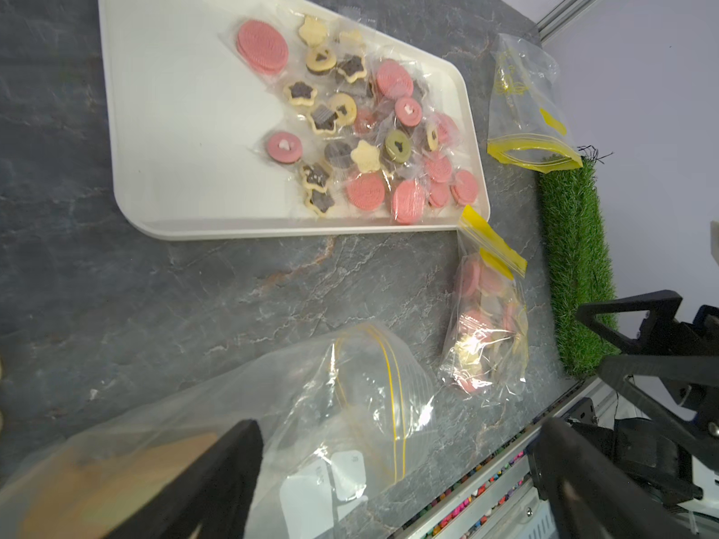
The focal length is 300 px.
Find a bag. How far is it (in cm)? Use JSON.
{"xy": [531, 143], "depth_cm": 46.7}
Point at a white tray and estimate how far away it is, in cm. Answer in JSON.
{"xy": [193, 109], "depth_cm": 24.6}
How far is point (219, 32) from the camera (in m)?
0.267
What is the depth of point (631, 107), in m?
0.615
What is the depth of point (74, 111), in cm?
20.8
